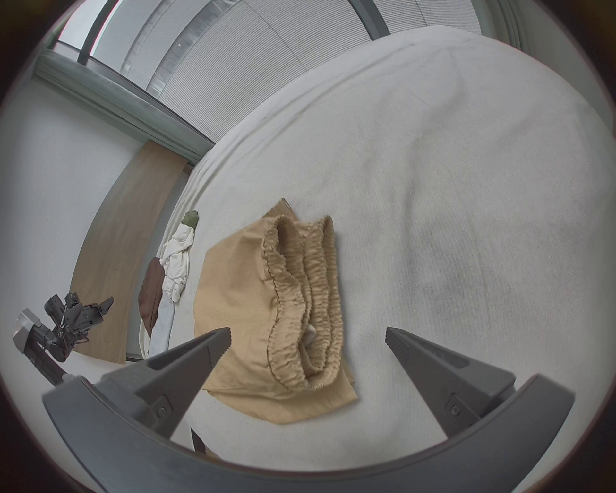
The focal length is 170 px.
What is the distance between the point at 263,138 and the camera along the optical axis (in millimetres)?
421

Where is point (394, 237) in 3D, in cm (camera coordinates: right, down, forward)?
(7.6, -0.9, 13.4)

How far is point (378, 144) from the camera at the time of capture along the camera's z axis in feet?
0.60

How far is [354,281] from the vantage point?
0.470ft

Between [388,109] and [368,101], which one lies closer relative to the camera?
[388,109]

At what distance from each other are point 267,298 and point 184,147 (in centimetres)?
145.4

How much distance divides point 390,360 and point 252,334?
0.368 feet

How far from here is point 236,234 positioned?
23.5 cm

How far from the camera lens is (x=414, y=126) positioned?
0.16 metres

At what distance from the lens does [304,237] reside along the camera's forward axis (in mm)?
158

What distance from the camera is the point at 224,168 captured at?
529 mm

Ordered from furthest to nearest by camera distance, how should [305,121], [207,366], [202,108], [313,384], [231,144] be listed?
[202,108] > [231,144] > [305,121] > [313,384] > [207,366]

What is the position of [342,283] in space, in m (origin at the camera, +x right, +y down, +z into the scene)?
(0.032, 0.033, 0.149)

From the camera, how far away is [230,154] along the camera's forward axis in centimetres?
55.0

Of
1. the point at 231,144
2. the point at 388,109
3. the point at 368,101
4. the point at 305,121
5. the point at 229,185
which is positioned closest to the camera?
the point at 388,109

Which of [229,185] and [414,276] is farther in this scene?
[229,185]

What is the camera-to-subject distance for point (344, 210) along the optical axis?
0.18 meters

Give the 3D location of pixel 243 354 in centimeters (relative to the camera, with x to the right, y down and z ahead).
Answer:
(-4.9, 8.4, 11.2)

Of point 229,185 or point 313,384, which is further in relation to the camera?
point 229,185

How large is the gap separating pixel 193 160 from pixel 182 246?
3.620 feet

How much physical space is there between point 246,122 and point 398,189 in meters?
0.92

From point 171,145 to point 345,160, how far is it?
4.761 feet

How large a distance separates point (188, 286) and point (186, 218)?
9.77 inches
